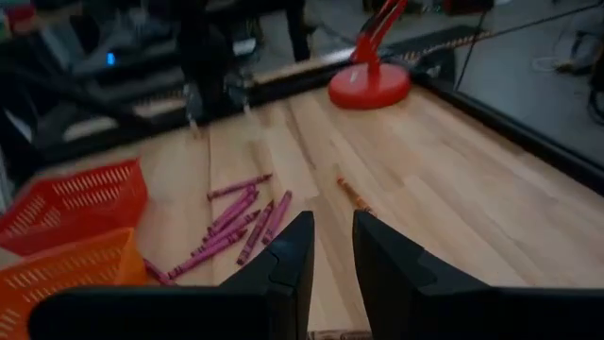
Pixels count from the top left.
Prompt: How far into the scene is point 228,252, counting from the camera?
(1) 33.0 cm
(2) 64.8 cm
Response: 1

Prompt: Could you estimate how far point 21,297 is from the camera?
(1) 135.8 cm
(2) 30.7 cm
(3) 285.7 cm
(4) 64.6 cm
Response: 2

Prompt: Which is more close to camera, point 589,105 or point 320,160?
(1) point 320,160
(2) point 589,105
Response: 1

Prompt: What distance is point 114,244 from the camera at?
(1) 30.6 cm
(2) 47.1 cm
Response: 1

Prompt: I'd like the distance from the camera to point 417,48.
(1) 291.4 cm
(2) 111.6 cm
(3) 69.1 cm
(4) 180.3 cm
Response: 1

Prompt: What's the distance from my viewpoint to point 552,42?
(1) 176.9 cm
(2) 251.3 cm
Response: 2

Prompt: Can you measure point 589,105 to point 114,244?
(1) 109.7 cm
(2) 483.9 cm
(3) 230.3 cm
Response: 3

